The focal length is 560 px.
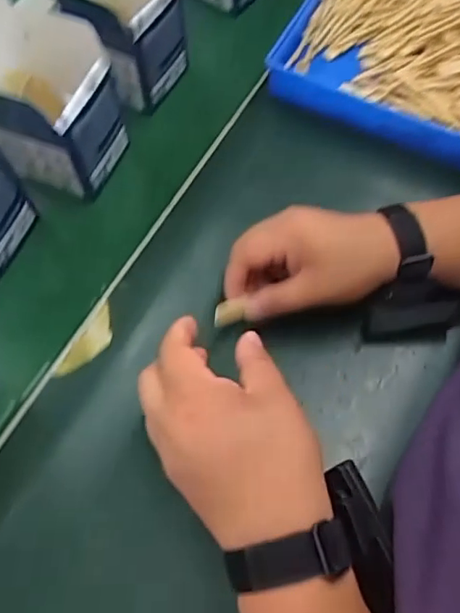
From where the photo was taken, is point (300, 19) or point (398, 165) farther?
point (300, 19)

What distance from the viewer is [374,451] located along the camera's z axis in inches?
15.89

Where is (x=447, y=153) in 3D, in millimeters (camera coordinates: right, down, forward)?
(201, -141, 502)

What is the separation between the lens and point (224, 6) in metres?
0.61

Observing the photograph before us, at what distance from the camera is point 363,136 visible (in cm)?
52.3

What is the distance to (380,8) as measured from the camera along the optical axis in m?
0.58

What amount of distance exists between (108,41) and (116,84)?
5.1 cm

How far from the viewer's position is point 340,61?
565mm

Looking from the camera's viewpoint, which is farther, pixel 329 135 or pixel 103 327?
pixel 329 135

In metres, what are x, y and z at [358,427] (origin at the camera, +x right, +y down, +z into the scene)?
(0.097, 0.092, 0.417)

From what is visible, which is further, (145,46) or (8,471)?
(145,46)

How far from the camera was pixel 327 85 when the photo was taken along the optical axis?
0.53 metres

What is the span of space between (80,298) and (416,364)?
32.3 cm

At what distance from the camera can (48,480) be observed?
445 millimetres

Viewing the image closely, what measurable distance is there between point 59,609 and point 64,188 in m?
0.35

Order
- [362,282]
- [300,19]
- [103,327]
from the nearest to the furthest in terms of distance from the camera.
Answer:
[362,282]
[103,327]
[300,19]

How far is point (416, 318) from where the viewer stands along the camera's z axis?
1.418ft

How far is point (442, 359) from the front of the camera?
443 mm

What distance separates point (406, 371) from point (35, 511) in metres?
0.31

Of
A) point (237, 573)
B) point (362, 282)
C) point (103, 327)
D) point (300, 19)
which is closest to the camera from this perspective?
point (237, 573)

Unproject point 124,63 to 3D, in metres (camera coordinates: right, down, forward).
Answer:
(-0.095, -0.220, 0.508)

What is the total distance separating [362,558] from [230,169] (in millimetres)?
361

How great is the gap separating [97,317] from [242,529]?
0.24m
